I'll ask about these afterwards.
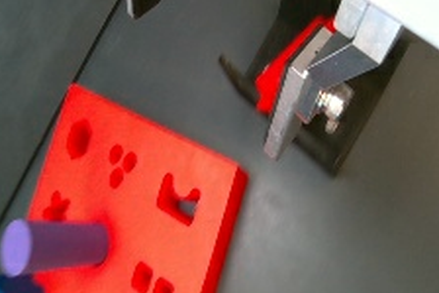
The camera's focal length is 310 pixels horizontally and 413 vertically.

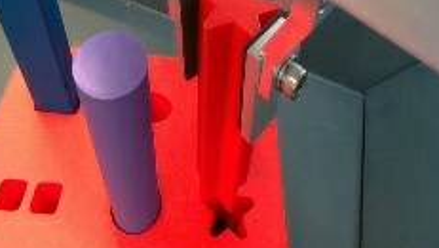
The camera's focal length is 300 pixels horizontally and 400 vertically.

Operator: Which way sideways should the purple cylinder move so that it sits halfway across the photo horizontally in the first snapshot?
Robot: right
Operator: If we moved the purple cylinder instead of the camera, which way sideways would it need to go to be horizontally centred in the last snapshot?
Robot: right
